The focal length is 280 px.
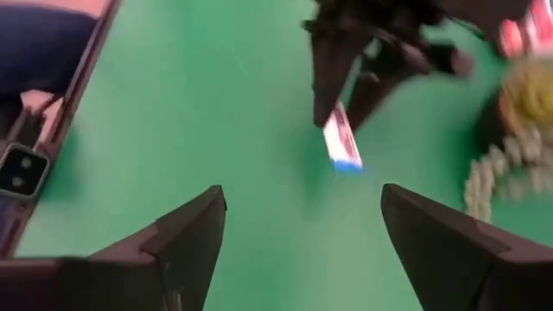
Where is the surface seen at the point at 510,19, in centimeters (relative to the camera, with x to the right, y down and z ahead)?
(13.3, -7.8, 15.9)

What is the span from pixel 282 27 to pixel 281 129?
14.6cm

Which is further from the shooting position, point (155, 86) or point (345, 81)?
point (155, 86)

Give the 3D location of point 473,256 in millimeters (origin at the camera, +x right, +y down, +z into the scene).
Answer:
(45, 23, 64)

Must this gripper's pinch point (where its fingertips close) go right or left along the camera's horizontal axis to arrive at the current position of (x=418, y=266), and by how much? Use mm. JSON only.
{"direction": "right", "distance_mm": 32}

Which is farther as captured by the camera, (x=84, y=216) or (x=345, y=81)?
(x=84, y=216)

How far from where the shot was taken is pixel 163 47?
34.7 centimetres

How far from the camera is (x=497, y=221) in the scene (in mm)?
281

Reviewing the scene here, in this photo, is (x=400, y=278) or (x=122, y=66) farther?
(x=122, y=66)

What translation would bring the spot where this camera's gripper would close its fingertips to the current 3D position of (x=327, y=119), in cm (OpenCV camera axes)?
(3.0, -4.7, 10.9)

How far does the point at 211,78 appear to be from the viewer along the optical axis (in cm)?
33.3

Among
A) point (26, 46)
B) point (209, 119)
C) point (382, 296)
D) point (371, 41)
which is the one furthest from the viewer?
point (26, 46)

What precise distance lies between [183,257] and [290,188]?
223mm

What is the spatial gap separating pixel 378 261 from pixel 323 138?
134mm

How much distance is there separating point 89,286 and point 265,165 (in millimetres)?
258

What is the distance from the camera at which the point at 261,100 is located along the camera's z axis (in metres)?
0.324

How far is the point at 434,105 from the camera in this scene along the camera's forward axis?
326 millimetres

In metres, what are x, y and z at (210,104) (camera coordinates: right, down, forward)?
(-0.074, -0.058, 0.320)

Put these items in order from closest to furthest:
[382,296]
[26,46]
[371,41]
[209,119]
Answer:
[371,41], [382,296], [209,119], [26,46]

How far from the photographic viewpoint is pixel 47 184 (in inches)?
11.21

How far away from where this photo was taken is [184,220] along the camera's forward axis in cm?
7.5

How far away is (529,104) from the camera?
9.60 inches

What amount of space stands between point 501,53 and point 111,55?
18.92 inches

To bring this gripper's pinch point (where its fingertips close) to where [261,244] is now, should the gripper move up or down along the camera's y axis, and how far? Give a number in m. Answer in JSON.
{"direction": "down", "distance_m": 0.065}

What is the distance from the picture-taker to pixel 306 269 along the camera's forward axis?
0.861 ft

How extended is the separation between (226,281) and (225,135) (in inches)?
5.76

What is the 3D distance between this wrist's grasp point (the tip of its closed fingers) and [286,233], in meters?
0.174
